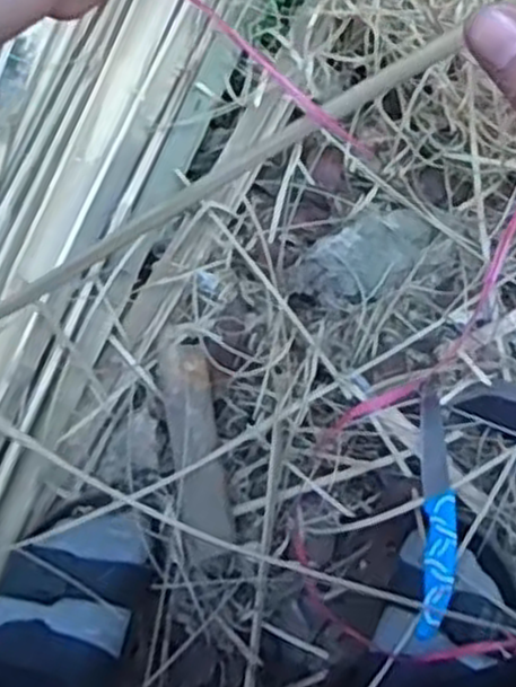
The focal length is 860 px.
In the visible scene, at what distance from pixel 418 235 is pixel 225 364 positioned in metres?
0.190

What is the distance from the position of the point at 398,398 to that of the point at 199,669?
0.772 feet

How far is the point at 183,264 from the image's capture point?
72.1 centimetres

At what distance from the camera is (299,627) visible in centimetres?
66.3

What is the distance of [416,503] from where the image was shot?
2.121 feet

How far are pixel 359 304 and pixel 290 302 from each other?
5.7cm

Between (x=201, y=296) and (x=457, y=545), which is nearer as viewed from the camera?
(x=457, y=545)

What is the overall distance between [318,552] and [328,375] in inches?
5.10

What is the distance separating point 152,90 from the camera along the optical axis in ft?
2.430

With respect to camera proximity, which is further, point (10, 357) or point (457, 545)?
point (10, 357)

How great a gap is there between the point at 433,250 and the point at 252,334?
17.0 cm

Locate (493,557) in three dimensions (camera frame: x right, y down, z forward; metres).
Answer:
(0.174, 0.155, 0.643)

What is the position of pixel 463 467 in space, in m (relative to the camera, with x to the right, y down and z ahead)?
(0.156, 0.093, 0.659)

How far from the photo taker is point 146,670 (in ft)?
2.167

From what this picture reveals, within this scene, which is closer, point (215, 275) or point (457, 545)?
point (457, 545)

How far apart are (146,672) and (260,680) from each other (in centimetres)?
7.9

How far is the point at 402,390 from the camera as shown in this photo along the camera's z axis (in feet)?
2.258

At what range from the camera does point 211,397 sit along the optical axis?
0.693m

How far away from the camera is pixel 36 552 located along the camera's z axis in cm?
65.2

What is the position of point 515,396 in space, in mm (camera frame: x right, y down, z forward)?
(203, 42, 672)

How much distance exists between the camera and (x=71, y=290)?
0.714m
